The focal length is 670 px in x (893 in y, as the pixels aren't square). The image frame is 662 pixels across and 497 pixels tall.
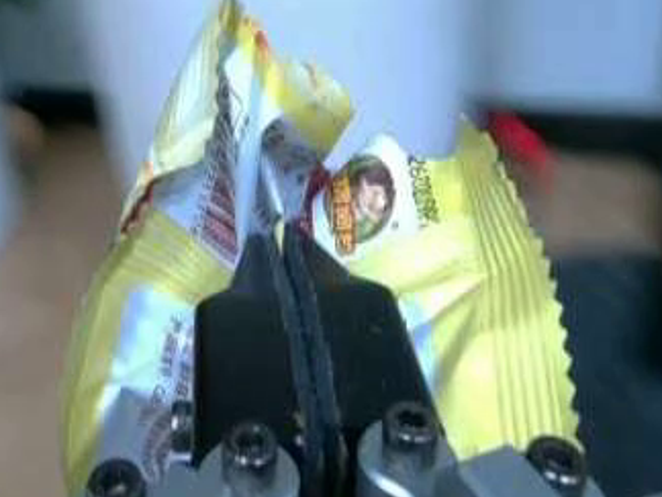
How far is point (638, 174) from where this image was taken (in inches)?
40.20

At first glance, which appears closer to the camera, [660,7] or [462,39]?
[462,39]

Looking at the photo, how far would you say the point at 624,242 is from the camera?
0.919 m

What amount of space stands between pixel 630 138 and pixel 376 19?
1.972 ft

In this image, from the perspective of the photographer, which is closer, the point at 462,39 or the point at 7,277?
the point at 462,39

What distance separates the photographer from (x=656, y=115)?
0.990 metres

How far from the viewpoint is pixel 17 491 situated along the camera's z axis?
28.01 inches

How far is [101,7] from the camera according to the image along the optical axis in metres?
0.595

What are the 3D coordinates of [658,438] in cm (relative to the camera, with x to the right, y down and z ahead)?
(27.8, 12.4, 62.8)

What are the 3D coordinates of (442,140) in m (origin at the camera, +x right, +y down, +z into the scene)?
(0.096, -0.072, 0.618)

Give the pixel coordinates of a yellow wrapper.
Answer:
(464,273)

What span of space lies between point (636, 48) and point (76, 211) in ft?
2.903

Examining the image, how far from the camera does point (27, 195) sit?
1.199m

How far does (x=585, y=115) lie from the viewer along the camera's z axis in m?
1.020

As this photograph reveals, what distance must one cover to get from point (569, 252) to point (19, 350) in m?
0.746

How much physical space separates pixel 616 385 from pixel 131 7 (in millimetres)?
519

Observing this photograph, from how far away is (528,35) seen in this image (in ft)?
3.289
